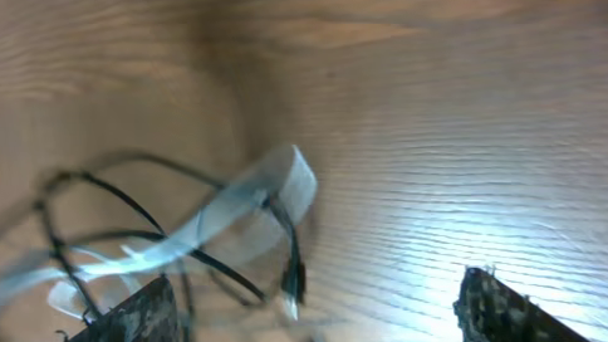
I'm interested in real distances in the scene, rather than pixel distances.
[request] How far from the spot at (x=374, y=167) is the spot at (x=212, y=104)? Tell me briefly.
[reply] About 5.4 inches.
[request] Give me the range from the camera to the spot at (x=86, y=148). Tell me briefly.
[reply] Maybe 16.6 inches.
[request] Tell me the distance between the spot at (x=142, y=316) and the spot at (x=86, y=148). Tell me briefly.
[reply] It's about 15.6 inches.
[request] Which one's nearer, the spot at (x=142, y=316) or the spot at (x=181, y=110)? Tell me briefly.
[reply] The spot at (x=142, y=316), it seems.
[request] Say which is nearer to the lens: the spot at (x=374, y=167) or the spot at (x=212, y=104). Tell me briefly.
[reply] The spot at (x=374, y=167) is the nearer one.
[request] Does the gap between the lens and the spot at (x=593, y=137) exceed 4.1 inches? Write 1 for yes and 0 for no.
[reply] 1
